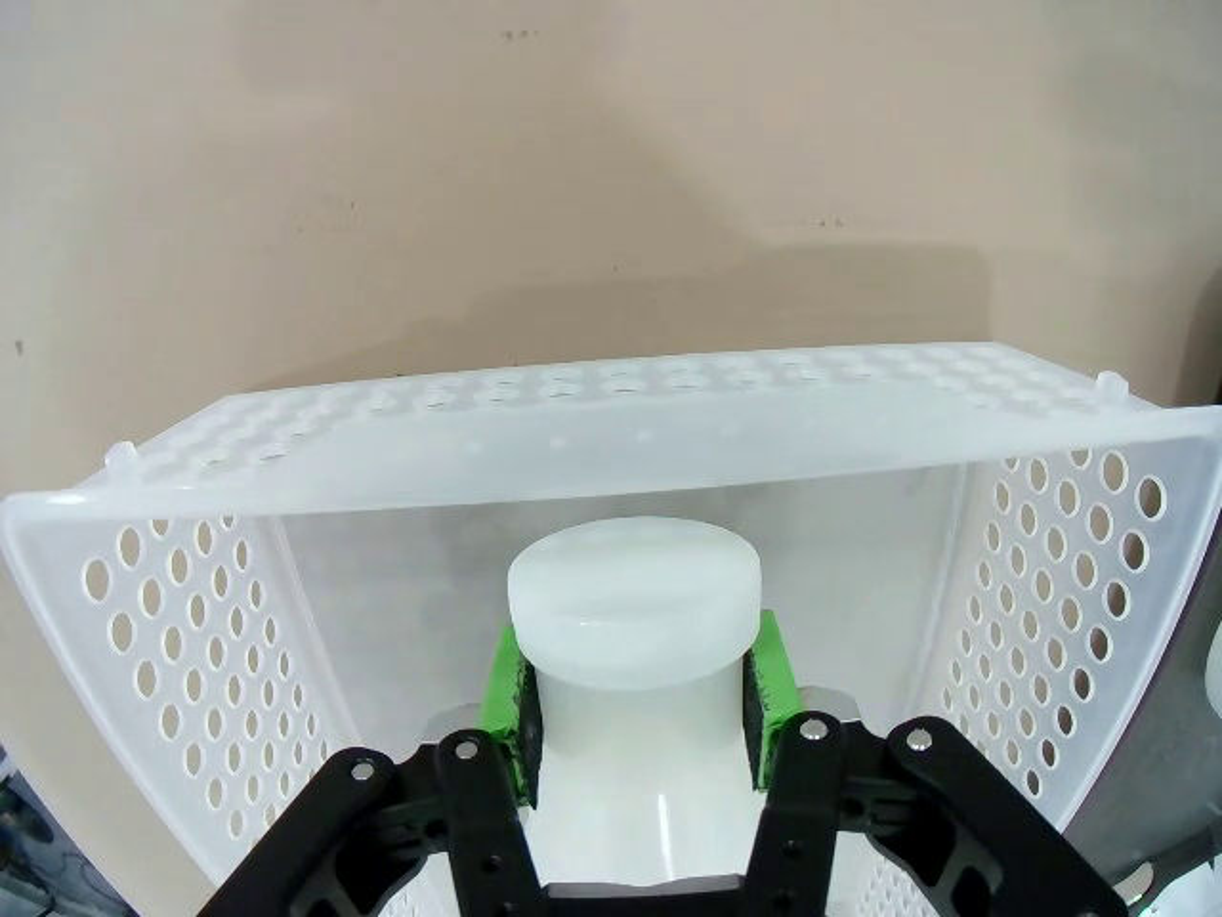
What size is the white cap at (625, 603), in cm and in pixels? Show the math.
Real span: about 4.8 cm
Edge pixels: (510, 603), (758, 603)
Span in the image = 758 - 510 = 248 px
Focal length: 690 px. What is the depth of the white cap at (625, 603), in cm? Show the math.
Distance = focal length * real span / span in the image = 690 * 4.8 / 248 = 13.4 cm
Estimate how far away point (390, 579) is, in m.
0.174
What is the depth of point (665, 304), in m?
0.148
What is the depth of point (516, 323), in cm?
14.9
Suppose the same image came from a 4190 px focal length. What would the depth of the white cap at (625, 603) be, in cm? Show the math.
Distance = focal length * real span / span in the image = 4190 * 4.8 / 248 = 81.1 cm
